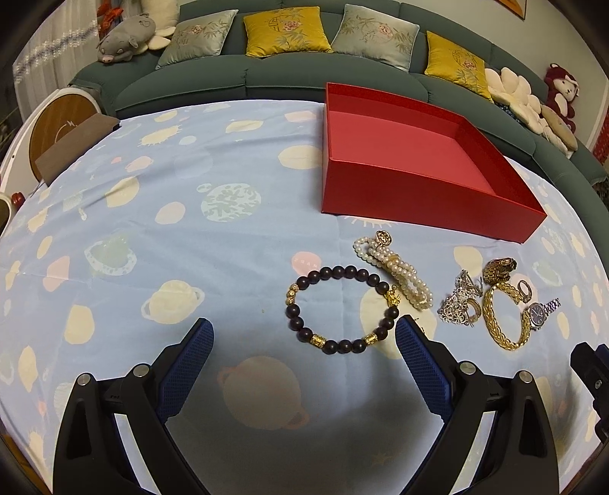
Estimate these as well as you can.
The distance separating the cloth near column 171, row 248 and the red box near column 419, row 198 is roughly 19 cm.
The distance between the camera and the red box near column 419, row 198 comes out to 16 cm.
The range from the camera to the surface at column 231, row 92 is 71 cm.
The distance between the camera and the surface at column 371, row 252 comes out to 16 cm.
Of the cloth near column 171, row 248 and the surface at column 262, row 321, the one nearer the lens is the surface at column 262, row 321.
